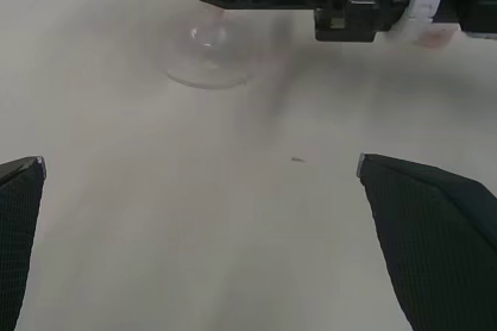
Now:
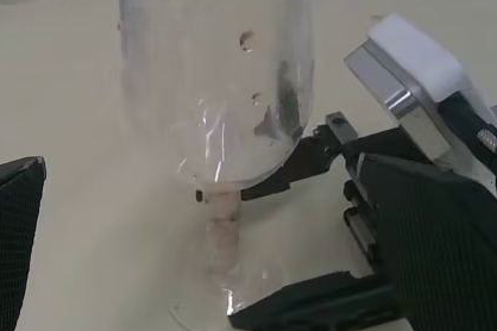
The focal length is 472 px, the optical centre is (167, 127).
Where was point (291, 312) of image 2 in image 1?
moved
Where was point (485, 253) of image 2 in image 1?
on the gripper
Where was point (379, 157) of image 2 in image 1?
on the gripper
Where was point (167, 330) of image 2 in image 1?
out of view
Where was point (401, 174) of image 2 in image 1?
on the gripper
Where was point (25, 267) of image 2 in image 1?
on the gripper
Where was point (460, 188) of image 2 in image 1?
on the gripper
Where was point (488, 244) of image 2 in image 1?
on the gripper
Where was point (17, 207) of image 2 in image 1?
on the gripper
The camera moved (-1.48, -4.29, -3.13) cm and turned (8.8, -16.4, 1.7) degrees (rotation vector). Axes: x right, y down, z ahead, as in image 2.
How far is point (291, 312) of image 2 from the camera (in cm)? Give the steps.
Match in image 1: it moved, so can't triangulate
Depth ≈ 17.4 cm
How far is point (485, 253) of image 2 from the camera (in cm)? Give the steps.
Match in image 1: it moves with the camera, so can't triangulate
Depth ≈ 6.5 cm
